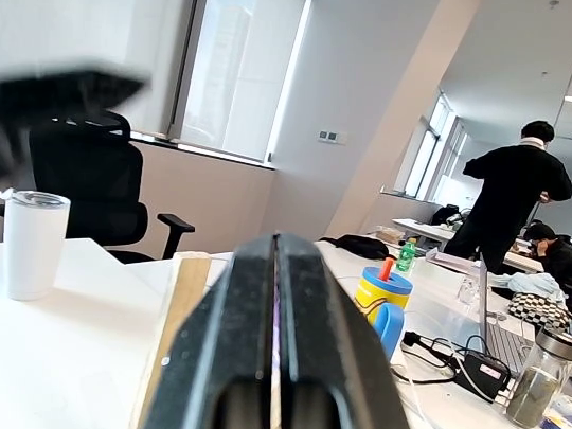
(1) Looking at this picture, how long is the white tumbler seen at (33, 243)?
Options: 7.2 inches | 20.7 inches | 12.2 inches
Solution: 7.2 inches
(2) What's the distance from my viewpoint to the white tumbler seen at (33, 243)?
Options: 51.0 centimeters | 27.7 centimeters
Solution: 51.0 centimeters
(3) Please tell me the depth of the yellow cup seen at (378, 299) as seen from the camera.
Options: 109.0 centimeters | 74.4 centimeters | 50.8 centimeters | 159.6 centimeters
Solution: 50.8 centimeters
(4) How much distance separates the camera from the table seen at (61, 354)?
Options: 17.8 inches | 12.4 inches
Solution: 17.8 inches
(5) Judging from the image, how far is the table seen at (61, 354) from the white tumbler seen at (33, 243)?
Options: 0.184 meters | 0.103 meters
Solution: 0.184 meters
